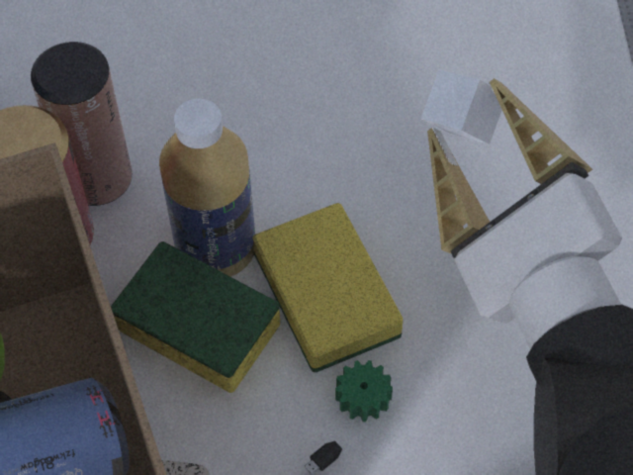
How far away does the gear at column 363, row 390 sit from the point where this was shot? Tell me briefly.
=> Looks like 37.0 inches.
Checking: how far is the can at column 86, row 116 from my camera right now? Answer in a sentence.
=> I'd say 37.1 inches.
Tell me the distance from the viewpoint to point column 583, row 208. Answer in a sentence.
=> I'd say 33.1 inches.
